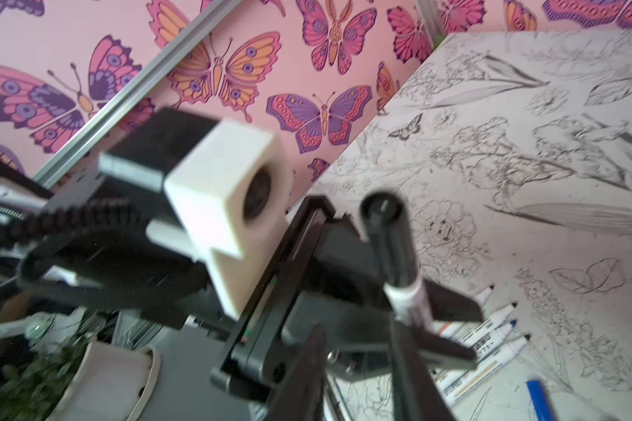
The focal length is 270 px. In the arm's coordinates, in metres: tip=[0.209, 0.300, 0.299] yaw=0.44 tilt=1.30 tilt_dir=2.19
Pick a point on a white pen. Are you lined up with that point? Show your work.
White pen: pixel (461, 387)
Spot straight below the gripper: (376, 351)
Error right in the image ~ -0.034 m, after correcting for the viewing angle (in raw pixels, the point is right of the landing spot)
Error up in the image ~ 0.027 m, after correcting for the viewing angle (in raw pixels, the point is below the landing spot)
Image right, in the arm's axes = (cos(yaw), sin(yaw)) = (cos(0.44), sin(0.44)) = (0.905, 0.426)
Image up, in the arm's axes = (-sin(yaw), cos(yaw)) = (-0.426, 0.905)
Move = error right * image right + error up * image up = -0.034 * (0.905, 0.426) + 0.027 * (-0.426, 0.905) = (-0.042, 0.010) m
New position = tip + move = (0.209, 0.300) + (-0.042, 0.010) = (0.167, 0.310) m
Distance to move = sqrt((-0.042)**2 + 0.010**2) = 0.043 m
Lined up (within 0.02 m)? 0.043 >= 0.02, so no
